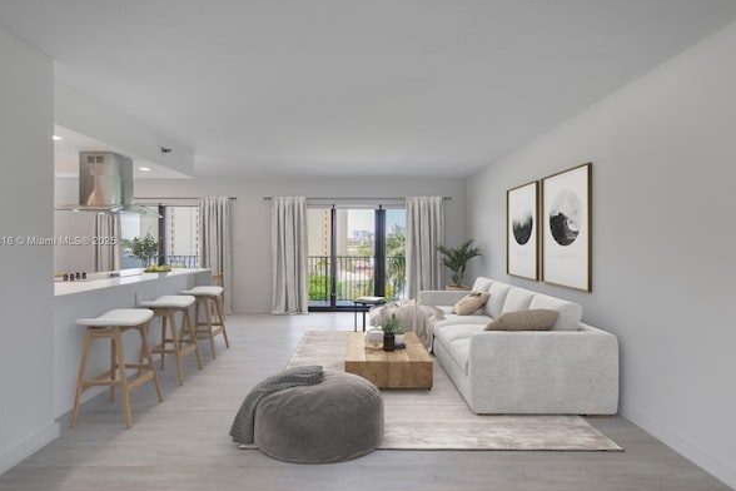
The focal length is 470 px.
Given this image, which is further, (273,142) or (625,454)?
(273,142)

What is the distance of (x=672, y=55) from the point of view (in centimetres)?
297

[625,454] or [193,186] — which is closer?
[625,454]

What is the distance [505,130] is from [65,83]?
4.02 m

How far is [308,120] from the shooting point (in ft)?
14.7

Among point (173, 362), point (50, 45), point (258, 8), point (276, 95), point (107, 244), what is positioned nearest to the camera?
point (258, 8)

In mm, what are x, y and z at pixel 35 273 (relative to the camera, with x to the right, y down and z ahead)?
(-2090, 177, 2890)

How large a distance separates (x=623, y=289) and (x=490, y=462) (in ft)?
5.72

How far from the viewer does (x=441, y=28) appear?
8.42 ft

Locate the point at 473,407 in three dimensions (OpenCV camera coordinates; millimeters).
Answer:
(792, 1217, 3544)

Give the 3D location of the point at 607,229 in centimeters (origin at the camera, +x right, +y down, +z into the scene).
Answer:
(193, -13, 382)

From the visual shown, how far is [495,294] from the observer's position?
18.4ft

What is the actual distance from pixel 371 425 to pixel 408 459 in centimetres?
30

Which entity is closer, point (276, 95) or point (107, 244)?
point (276, 95)

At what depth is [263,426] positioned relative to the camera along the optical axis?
2904mm

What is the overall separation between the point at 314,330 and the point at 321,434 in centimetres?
413

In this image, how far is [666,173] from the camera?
3100mm

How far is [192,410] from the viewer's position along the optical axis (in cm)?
365

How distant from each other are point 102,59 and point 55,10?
2.09 feet

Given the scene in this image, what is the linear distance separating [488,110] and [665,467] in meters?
2.95

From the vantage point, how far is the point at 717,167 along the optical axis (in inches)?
106

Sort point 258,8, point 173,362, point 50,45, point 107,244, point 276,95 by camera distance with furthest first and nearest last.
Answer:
point 107,244
point 173,362
point 276,95
point 50,45
point 258,8

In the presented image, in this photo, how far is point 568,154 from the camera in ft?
14.8
